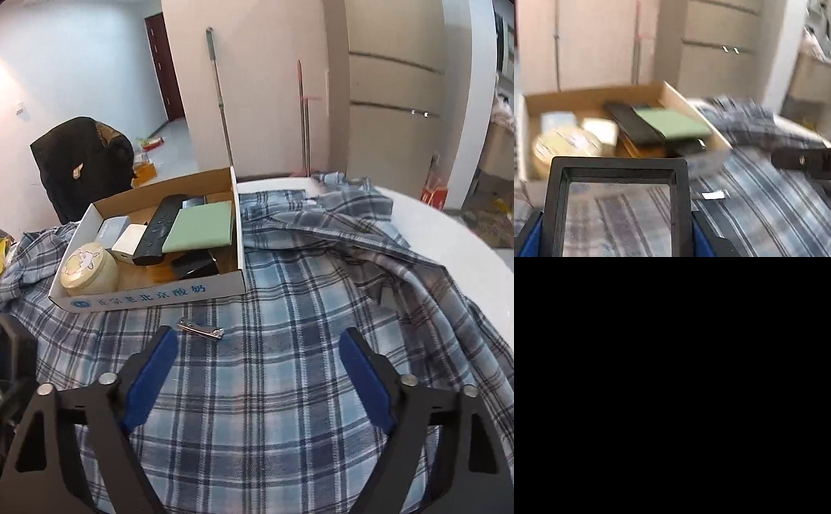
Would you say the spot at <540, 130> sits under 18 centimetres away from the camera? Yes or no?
No

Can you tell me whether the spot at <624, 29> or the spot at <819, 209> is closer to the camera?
Pretty sure it's the spot at <819, 209>.

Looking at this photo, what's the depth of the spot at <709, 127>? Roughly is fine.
Roughly 33 centimetres from the viewpoint.

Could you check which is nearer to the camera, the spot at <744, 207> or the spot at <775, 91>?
The spot at <744, 207>, it seems.

